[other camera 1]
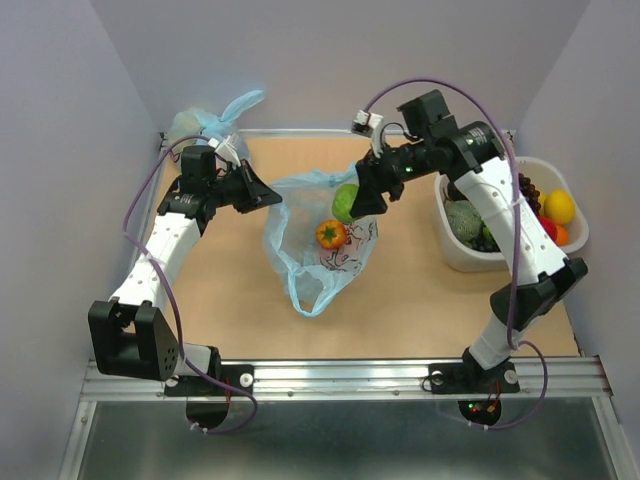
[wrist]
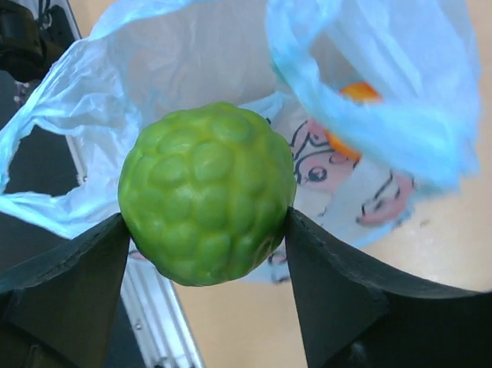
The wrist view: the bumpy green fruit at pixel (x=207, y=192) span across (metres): 0.07
